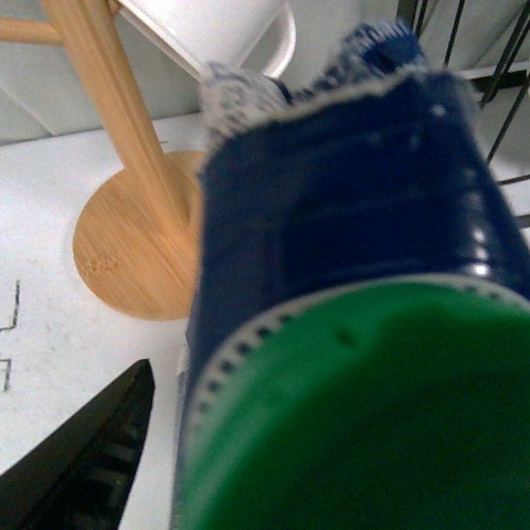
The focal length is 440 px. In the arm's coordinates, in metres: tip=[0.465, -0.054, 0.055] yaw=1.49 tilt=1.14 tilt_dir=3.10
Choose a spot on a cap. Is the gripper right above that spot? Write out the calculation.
Cap: pixel (402, 420)
Where the gripper would land: (308, 364)
Gap right in the picture ≈ 0.016 m
Gap up in the picture ≈ -0.018 m
Picture right, in the arm's axes = (cos(yaw), sin(yaw)) = (cos(1.49), sin(1.49)) = (0.081, 0.997)
Picture up, in the arm's axes = (-sin(yaw), cos(yaw)) = (-0.997, 0.081)
Move = gap right × picture right + gap up × picture up = 0.016 × (0.081, 0.997) + (-0.018) × (-0.997, 0.081) = (0.019, 0.014) m
New position = tip + move = (0.465, -0.054) + (0.019, 0.014) = (0.484, -0.040) m
Distance to move = √(0.019² + 0.014²) = 0.024 m
Lined up (within 0.02 m)? 0.024 ≥ 0.02, so no
